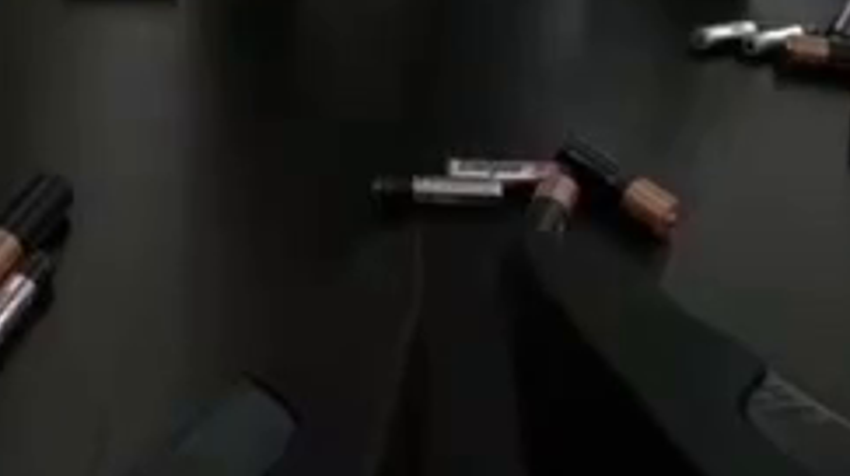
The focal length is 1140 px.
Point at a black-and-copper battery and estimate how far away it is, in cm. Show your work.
Position in the image: (645, 201)
Edge pixels: (562, 147), (675, 223)
Size in the image = √((675 − 562)² + (223 − 147)²) = 136 px
Physical size ≈ 4.9 cm
Depth = focal length × physical size ÷ size in the image = 1140 × 4.9 ÷ 136 = 41.1 cm
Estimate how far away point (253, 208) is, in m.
0.371
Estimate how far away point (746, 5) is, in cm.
57.4
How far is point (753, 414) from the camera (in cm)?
6.9
